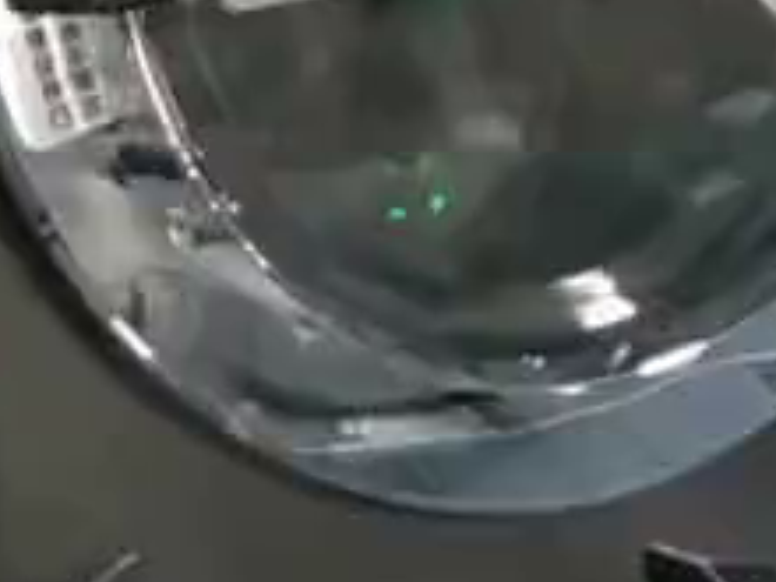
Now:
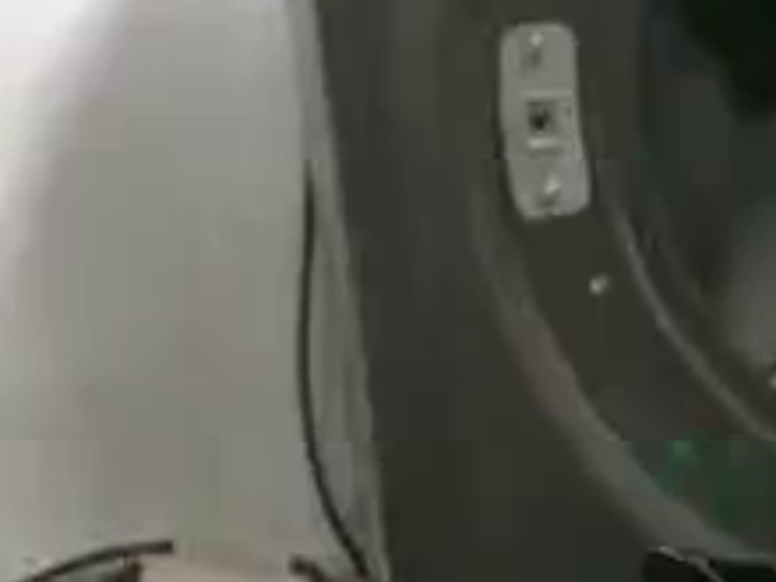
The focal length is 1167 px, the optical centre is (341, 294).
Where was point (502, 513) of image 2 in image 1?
[24, 425]
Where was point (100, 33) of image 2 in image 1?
out of view
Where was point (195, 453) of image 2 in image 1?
out of view
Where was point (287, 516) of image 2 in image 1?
out of view
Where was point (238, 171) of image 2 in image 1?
out of view
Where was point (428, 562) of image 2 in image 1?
out of view
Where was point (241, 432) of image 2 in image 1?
out of view
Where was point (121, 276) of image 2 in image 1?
out of view
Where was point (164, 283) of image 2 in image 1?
out of view
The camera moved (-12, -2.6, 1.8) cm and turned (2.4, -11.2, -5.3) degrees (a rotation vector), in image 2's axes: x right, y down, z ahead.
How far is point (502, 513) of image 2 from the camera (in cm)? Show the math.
In image 1: (24, 425)
Lens distortion: small
Corrected for the turn = (24, 425) rotated by (-2.4, 11.2, 5.3) degrees = (246, 451)
Disparity in x = 246 - 502 = -256 px
Pixels from centre = 246 - 341 = -95 px
Depth = (focal length * move right - pixels from centre * move ahead) / disparity = (1167 * (-12) - (-95) * 1.8) / (-256) = (-14004 - (-171)) / (-256) = -13833 / (-256) = 54.0 cm
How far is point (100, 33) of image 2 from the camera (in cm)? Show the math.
In image 1: out of view, so can't triangulate
Depth ≈ 133.0 cm
